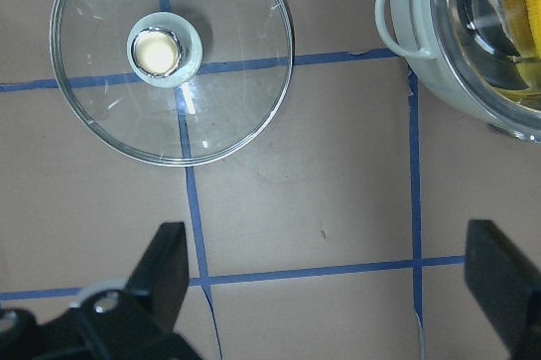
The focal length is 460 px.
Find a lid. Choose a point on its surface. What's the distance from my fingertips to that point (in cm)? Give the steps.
Where the fingertips would meet: pixel (325, 233), depth ≈ 15.9 cm
Lid: pixel (172, 30), depth ≈ 41.1 cm
Forward = object depth - fingertip depth = 41.1 - 15.9 = 25.2 cm
Right of the fingertips ≈ -11.7 cm
Down from the fingertips ≈ -11.9 cm
Total distance = √(forward² + right² + down²) = √(25.2² + (-11.7)² + (-11.9)²) = 30.2 cm
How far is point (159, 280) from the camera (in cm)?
11.5
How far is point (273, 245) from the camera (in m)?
0.509
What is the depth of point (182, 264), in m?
0.137
